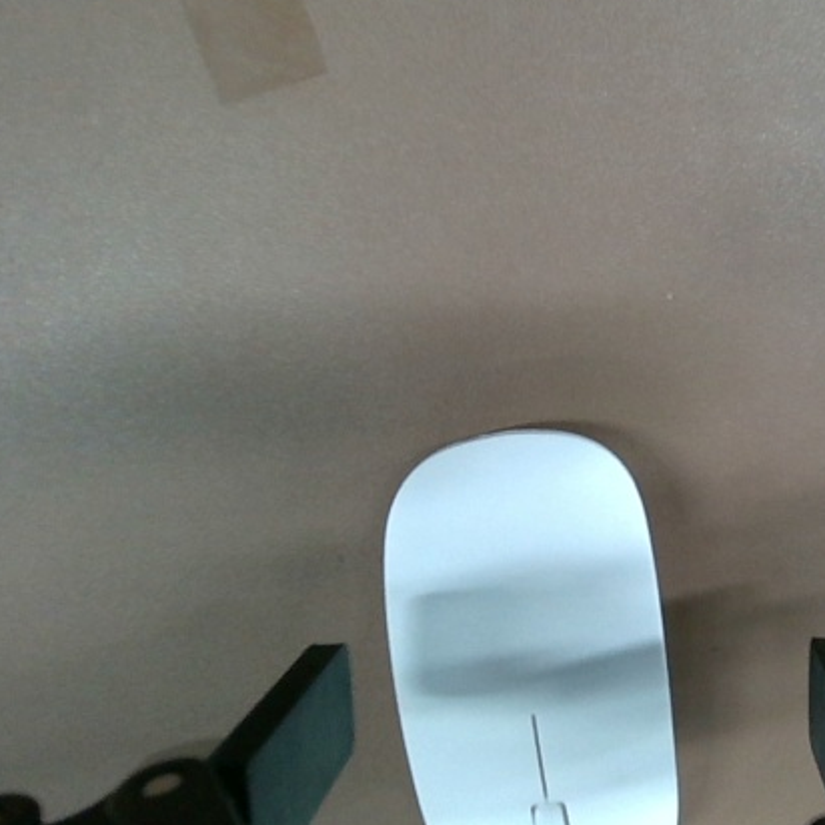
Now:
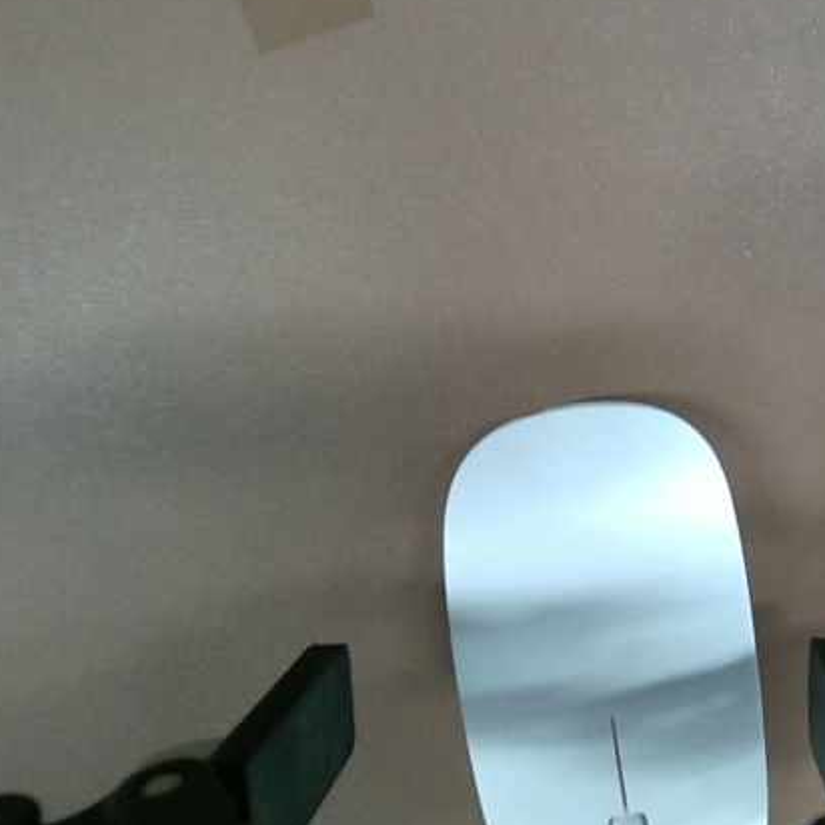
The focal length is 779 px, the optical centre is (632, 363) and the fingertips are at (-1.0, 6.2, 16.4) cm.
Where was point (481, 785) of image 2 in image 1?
[414, 767]
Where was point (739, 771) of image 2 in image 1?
[649, 758]
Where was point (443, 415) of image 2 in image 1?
[390, 437]
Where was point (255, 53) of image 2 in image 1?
[217, 105]
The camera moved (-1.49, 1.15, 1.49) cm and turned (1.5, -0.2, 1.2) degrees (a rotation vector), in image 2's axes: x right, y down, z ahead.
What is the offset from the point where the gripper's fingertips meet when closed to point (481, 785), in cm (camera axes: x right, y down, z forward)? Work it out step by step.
Same point in image 1: (414, 767)
Lens distortion: small
With the camera's turn undone = (414, 767) rotated by (-1.5, 0.2, -1.2) degrees = (423, 797)
Disparity in x = 423 - 481 = -58 px
Pixels from centre = 423 - 632 = -209 px
Depth = (focal length * move right - pixels from centre * move ahead) / disparity = (779 * (-1.49) - (-209) * 1.49) / (-58) = (-1160.71 - (-311.41)) / (-58) = -849.3 / (-58) = 14.6 cm
Right of the camera = (x - centre x) * depth / focal length = (481 - 632) * 14.6 / 779 = -2.8 cm
Down from the camera = (y - centre y) * depth / focal length = (785 - 363) * 14.6 / 779 = 7.9 cm
Offset = (right, down, depth) - fingertips = (-2.8, 7.9, 14.6) - (-1.0, 6.2, 16.4) = (-1.8, 1.7, -1.8) cm
If I closed now, would that point be between the fingertips? maybe
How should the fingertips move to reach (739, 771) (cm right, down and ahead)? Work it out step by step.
Same point in image 1: (649, 758)
Lens distortion: small
With the camera's turn undone = (649, 758) rotated by (-1.5, 0.2, -1.2) degrees = (661, 784)
Disparity in x = 661 - 739 = -78 px
Pixels from centre = 661 - 632 = 29 px
Depth = (focal length * move right - pixels from centre * move ahead) / disparity = (779 * (-1.49) - 29 * 1.49) / (-78) = (-1160.71 - 43.21) / (-78) = -1203.92 / (-78) = 15.4 cm
Right of the camera = (x - centre x) * depth / focal length = (739 - 632) * 15.4 / 779 = 2.1 cm
Down from the camera = (y - centre y) * depth / focal length = (771 - 363) * 15.4 / 779 = 8.1 cm
Offset = (right, down, depth) - fingertips = (2.1, 8.1, 15.4) - (-1.0, 6.2, 16.4) = (3.1, 1.9, -1.0) cm
If I closed now, would that point be between the fingertips? no
